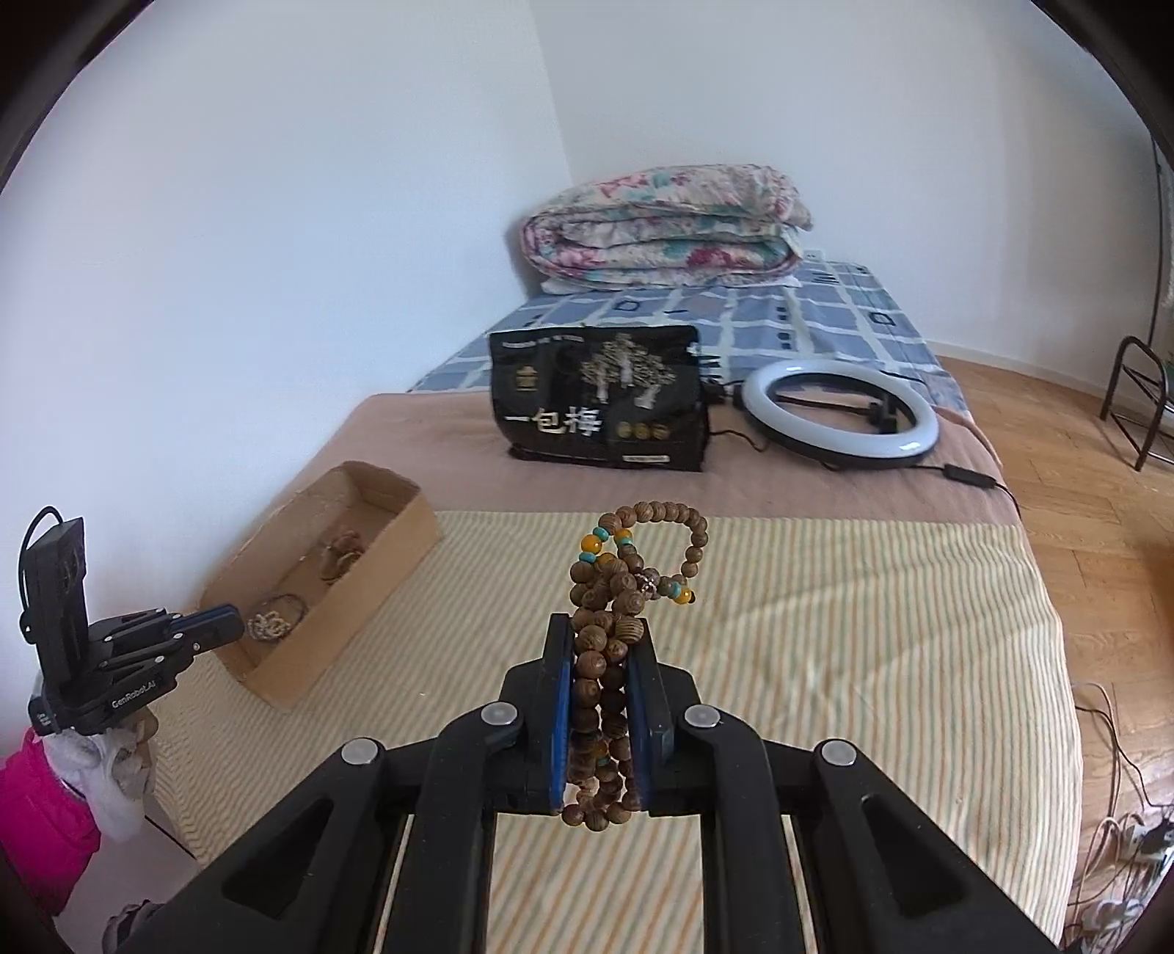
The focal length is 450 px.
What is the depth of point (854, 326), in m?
0.743
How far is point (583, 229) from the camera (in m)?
1.009
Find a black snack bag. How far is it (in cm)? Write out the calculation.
Position in the image: (577, 395)
Edge pixels: (598, 327), (600, 465)
Size in pixels = √((600 − 598)² + (465 − 327)²) = 138 px
Actual size ≈ 14.6 cm
Distance from the camera = focal length × actual size ÷ size in pixels = 450 × 14.6 ÷ 138 = 47.6 cm
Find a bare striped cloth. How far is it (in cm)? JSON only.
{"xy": [910, 641], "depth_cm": 26.0}
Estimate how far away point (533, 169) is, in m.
1.110
